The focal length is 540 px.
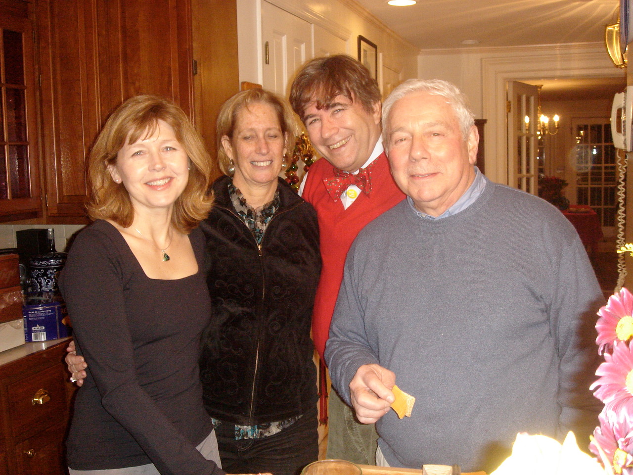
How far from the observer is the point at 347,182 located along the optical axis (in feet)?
5.90

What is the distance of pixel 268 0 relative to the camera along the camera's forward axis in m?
2.82

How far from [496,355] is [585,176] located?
11.7 m

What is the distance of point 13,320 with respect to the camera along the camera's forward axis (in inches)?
85.9

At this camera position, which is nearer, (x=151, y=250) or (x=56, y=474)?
(x=151, y=250)

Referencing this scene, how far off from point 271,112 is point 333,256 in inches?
19.5

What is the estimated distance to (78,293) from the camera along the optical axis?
116cm

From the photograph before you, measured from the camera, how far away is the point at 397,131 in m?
1.39

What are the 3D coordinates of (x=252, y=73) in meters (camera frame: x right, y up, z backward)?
(-0.32, 0.83, -2.74)

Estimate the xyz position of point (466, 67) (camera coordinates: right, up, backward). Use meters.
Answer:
(1.61, 1.84, -5.79)

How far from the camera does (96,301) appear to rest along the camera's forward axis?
1.16 m

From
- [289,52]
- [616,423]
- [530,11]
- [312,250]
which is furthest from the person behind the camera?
[530,11]

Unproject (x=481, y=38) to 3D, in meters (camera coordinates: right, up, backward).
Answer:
(1.62, 1.95, -5.29)

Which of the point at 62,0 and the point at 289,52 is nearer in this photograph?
the point at 62,0

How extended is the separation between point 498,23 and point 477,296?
4.15 meters

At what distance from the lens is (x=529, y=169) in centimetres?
595

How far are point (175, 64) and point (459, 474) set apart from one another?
187 cm

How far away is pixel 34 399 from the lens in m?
2.16

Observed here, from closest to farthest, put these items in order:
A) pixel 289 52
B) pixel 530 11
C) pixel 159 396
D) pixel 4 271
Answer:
1. pixel 159 396
2. pixel 4 271
3. pixel 289 52
4. pixel 530 11

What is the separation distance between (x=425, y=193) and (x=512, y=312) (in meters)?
0.35

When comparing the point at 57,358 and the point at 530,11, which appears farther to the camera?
the point at 530,11

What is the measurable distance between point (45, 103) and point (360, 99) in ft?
5.10

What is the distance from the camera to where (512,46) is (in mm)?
5699
